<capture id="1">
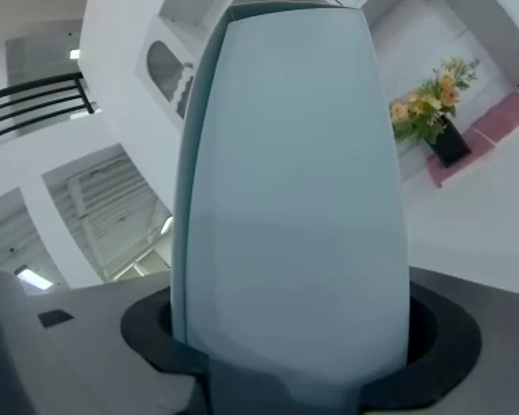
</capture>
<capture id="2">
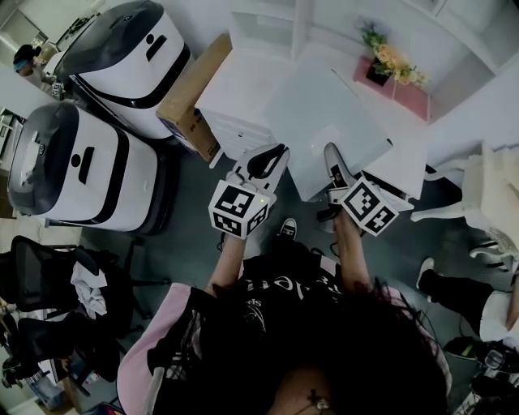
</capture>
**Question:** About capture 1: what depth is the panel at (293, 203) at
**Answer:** It's roughly 2.8 inches from the lens.

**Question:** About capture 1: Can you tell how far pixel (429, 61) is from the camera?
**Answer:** Somewhere near 15.8 inches.

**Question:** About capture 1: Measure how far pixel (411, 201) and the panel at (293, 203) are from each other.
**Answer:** My estimate is 26.2 inches.

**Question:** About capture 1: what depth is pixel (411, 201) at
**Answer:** It's 21.4 inches away.

